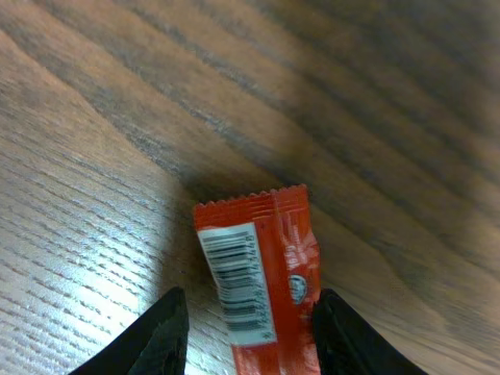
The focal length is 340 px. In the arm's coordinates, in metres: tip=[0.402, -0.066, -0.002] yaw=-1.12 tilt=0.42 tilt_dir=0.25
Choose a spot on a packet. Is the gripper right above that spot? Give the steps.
Packet: at (258, 241)
Going straight down, the gripper lands at: (245, 307)
Offset right in the image ≈ 0.003 m
Offset up in the image ≈ 0.021 m
Image right, in the arm's axes = (cos(yaw), sin(yaw)) = (cos(-1.12), sin(-1.12)) = (0.436, -0.900)
Image up, in the arm's axes = (-sin(yaw), cos(yaw)) = (0.900, 0.436)
Move = offset right × image right + offset up × image up = 0.003 × (0.436, -0.900) + 0.021 × (0.900, 0.436) = (0.020, 0.006) m
Target = tip + move = (0.402, -0.066) + (0.020, 0.006) = (0.422, -0.060) m
Distance to move = √(0.020² + 0.006²) = 0.021 m
Lined up (within 0.02 m)? 0.021 ≥ 0.02, so no
